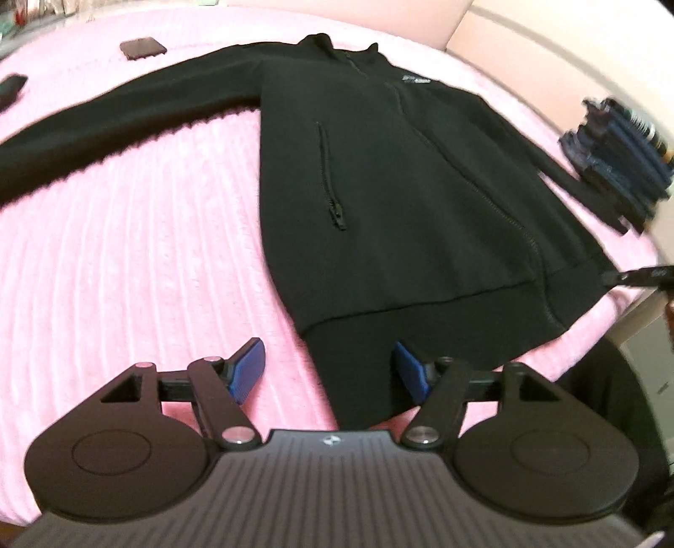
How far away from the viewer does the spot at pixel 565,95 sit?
Approx. 93.7cm
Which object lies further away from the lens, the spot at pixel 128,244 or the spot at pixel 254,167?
The spot at pixel 254,167
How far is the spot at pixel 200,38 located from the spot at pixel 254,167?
Approx. 51.7cm
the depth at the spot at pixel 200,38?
Approx. 45.9cm
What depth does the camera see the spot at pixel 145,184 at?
Approx. 19.5cm
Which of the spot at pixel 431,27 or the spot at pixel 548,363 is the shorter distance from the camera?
The spot at pixel 548,363
